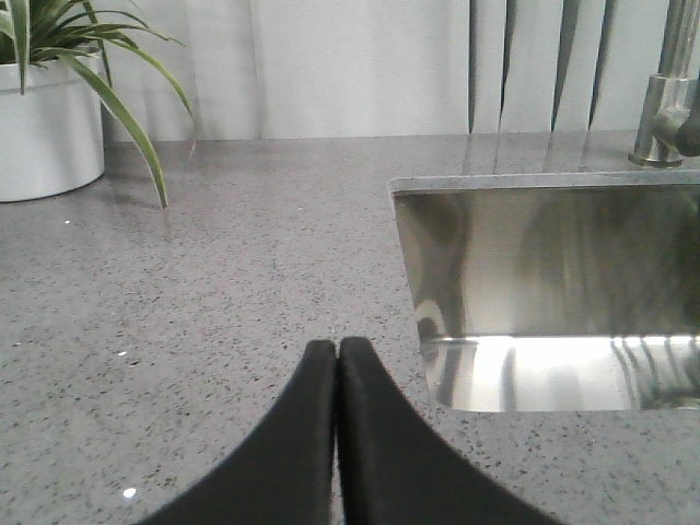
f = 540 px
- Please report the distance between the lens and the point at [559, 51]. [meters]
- Roughly 0.678 m.
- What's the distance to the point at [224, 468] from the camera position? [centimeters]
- 7.1 cm.
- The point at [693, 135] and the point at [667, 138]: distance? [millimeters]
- Close to 31 mm.
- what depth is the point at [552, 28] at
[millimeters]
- I'd say 665 mm.
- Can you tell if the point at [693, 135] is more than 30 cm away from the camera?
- Yes.
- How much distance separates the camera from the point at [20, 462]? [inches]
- Maybe 9.7 in.
